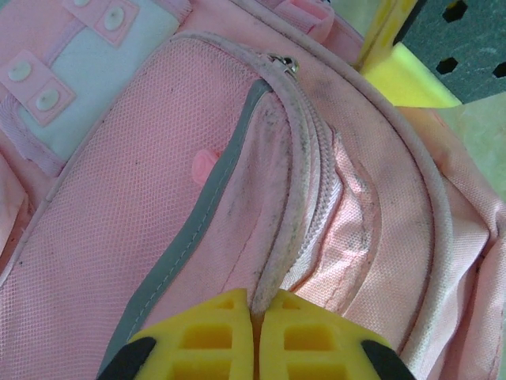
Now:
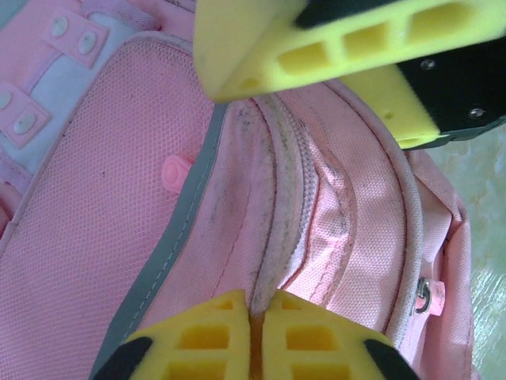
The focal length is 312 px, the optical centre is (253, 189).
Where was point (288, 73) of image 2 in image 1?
moved
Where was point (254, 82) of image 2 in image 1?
moved
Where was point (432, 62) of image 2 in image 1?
out of view
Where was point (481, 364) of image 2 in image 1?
out of view
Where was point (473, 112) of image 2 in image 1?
out of view
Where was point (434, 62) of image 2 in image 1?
out of view
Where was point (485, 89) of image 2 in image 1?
out of view
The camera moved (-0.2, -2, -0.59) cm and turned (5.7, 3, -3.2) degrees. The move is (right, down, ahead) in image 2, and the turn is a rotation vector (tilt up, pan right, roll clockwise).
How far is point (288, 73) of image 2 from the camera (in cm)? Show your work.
Same point in image 1: it moved, so can't triangulate
Estimated depth ≈ 6.2 cm
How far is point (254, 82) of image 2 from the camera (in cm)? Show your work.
Same point in image 1: it moved, so can't triangulate
Estimated depth ≈ 6.5 cm
